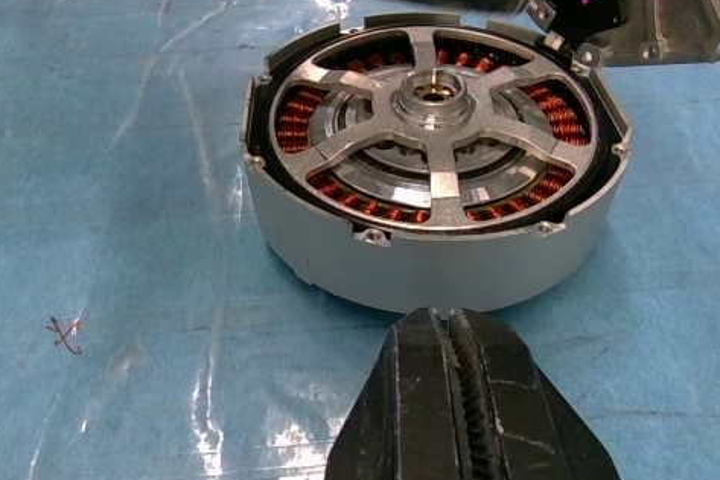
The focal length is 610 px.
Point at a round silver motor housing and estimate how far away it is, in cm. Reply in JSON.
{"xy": [471, 256], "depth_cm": 12.4}
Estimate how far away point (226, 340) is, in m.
0.134
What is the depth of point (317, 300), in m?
0.143
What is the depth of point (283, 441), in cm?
11.9
